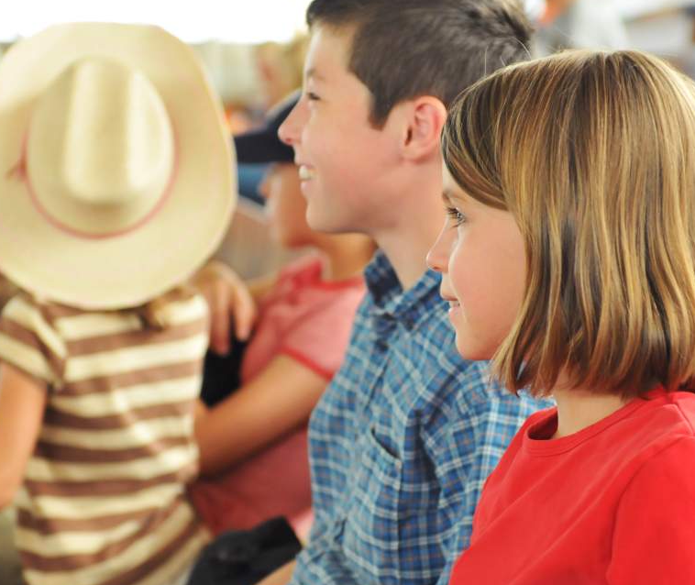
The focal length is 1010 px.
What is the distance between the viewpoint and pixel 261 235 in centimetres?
269

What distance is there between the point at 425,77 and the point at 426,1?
88 mm

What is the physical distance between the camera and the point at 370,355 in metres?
1.13

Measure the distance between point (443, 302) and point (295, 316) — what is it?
2.24ft

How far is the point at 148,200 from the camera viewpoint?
1.53 metres

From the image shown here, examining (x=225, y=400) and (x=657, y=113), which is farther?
(x=225, y=400)

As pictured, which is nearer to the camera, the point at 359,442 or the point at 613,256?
the point at 613,256

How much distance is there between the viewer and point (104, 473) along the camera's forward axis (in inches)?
55.5

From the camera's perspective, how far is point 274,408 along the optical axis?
5.00ft

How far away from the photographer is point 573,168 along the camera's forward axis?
2.22ft

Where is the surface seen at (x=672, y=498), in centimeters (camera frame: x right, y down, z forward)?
(19, 12, 57)

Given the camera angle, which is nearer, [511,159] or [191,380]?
[511,159]

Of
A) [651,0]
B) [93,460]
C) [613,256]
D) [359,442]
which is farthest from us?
[651,0]

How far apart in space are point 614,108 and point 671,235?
9 cm

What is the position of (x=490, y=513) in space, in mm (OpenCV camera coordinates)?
(107, 166, 754)

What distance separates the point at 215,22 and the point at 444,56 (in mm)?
10609

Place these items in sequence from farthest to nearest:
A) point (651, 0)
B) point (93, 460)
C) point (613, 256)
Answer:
1. point (651, 0)
2. point (93, 460)
3. point (613, 256)

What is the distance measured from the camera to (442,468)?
91cm

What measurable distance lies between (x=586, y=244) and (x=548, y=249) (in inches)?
1.1

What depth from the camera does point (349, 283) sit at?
5.42ft

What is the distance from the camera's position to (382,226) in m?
1.10

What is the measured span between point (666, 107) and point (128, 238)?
101 centimetres

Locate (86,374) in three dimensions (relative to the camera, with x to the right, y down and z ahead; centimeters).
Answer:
(-35, 11, 137)
